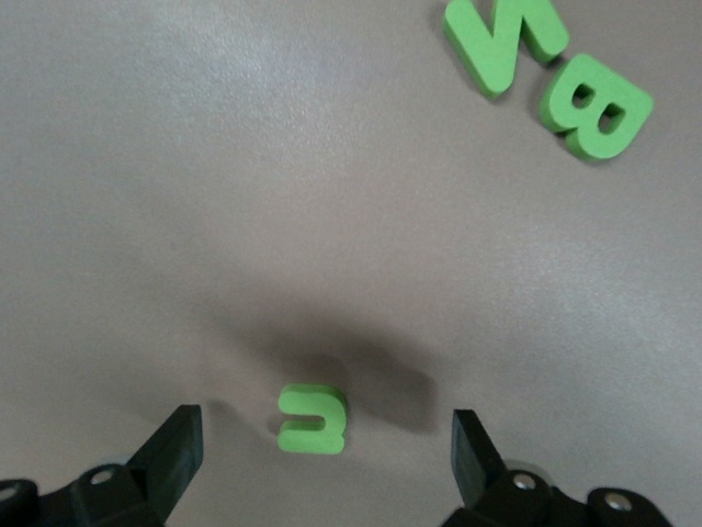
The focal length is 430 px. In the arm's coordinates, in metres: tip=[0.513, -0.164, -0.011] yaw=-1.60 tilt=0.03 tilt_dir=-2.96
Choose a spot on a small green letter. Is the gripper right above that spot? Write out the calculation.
Small green letter: pixel (333, 419)
Spot straight below the gripper: (327, 429)
Error right in the picture ≈ 0.003 m
Error up in the picture ≈ 0.011 m
Picture right, in the arm's axes = (cos(yaw), sin(yaw)) = (cos(-1.60), sin(-1.60)) = (-0.029, -1.000)
Picture up, in the arm's axes = (-sin(yaw), cos(yaw)) = (1.000, -0.029)
Move = error right × picture right + error up × picture up = 0.003 × (-0.029, -1.000) + 0.011 × (1.000, -0.029) = (0.011, -0.003) m
New position = tip + move = (0.513, -0.164) + (0.011, -0.003) = (0.524, -0.167) m
Length of the move = √(0.011² + (-0.003)²) = 0.011 m
Lined up (within 0.02 m)? 0.011 < 0.02, so yes
